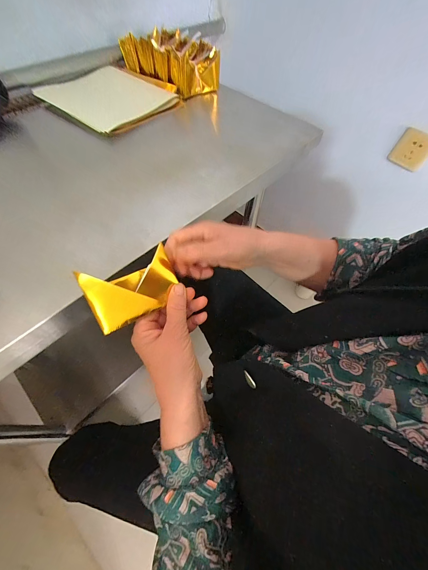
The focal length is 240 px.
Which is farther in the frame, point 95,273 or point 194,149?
point 194,149

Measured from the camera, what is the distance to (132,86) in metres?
0.58

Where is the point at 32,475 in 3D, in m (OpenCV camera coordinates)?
(-0.540, 0.569, 0.720)

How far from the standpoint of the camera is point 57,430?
27.87 inches

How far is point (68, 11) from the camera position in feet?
2.06

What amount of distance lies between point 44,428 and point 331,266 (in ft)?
2.61

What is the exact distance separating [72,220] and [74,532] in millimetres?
874

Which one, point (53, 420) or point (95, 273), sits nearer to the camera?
point (95, 273)

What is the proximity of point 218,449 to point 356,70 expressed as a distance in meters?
0.69

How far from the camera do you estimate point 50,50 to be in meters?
0.72

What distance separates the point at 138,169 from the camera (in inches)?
17.49

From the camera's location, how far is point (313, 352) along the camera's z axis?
9.03 inches

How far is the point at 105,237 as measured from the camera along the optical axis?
1.184 feet

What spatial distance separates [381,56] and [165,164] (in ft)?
1.43

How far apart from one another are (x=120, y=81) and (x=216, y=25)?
402 millimetres

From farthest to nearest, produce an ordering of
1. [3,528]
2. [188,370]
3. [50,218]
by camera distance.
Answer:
1. [3,528]
2. [50,218]
3. [188,370]

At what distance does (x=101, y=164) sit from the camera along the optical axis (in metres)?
0.45

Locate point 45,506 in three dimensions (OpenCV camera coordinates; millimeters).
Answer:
(-469, 617, 672)

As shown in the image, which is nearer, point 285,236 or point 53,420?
point 285,236

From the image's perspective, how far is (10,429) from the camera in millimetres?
537

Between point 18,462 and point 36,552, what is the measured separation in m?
0.25

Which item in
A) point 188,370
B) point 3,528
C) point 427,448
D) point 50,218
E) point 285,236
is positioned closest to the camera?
point 427,448

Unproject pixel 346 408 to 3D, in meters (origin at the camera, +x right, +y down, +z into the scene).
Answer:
(0.097, 0.091, 0.178)
